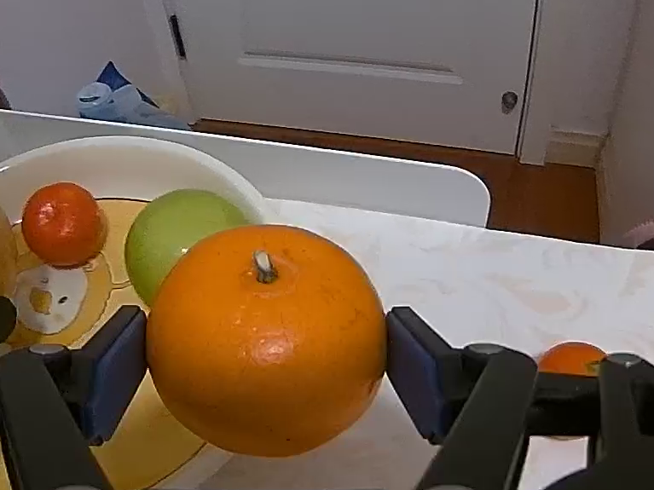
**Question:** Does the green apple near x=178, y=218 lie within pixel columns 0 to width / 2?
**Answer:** Yes.

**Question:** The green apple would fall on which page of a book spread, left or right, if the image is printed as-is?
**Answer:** Left.

